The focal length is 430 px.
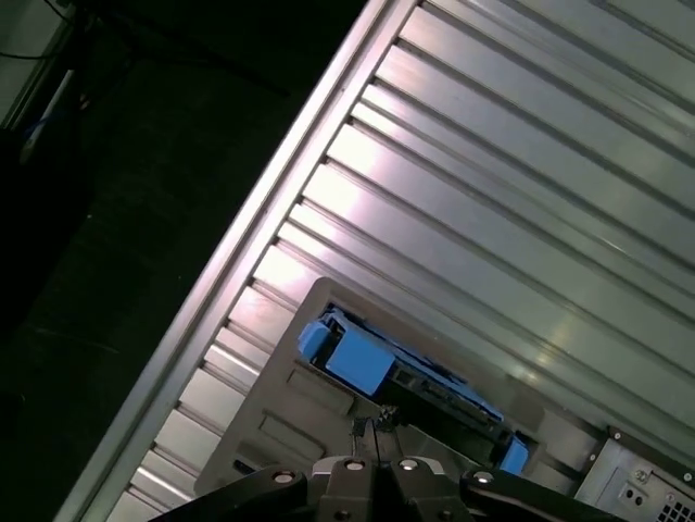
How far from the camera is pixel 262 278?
35.8cm

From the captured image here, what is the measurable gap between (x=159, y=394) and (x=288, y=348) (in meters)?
0.116

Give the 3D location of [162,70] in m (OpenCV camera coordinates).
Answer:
(-0.516, -0.544, 1.184)

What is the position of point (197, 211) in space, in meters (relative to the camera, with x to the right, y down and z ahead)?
(-0.411, -0.148, 1.169)

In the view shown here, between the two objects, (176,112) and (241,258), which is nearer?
(241,258)

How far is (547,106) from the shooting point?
35.9 cm

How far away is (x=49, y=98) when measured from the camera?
106.6 centimetres

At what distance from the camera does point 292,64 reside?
3.867 ft

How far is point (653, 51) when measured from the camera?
1.172 feet

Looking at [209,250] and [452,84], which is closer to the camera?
[452,84]

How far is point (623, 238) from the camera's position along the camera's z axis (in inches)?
14.03

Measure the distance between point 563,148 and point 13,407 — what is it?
4.689 feet

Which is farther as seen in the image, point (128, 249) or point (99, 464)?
point (128, 249)

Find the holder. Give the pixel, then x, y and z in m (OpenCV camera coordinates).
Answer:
(273,425), at (-0.059, 0.126, 0.337)

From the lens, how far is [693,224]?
35.6 centimetres

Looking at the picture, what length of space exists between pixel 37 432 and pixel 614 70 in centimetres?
146.8

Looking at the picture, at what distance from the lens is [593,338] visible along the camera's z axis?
0.355 metres

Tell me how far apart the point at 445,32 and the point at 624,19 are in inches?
5.93
